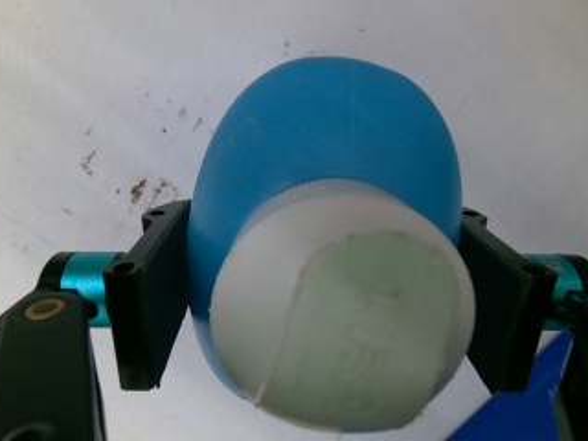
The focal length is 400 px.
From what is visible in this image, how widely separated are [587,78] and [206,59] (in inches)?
8.19

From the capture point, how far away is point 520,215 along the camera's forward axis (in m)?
0.24

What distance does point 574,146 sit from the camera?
0.766ft

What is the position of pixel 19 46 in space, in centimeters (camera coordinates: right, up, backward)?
(-15.0, 9.5, -20.9)

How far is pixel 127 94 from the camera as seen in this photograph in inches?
8.55

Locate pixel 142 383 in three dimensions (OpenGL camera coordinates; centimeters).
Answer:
(-3.0, -3.2, -7.8)

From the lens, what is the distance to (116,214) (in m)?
0.23

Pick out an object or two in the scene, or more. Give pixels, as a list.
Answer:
- white cap (353,331)

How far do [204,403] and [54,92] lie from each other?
0.22 meters

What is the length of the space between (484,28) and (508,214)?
105 millimetres

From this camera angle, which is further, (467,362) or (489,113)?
(467,362)

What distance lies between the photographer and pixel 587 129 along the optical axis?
0.23 m

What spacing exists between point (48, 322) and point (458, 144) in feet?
0.73

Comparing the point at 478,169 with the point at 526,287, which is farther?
the point at 478,169

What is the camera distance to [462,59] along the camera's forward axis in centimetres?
22.0

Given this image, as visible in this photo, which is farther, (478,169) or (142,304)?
(478,169)

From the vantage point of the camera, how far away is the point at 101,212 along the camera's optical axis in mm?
233

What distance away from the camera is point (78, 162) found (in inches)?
8.88
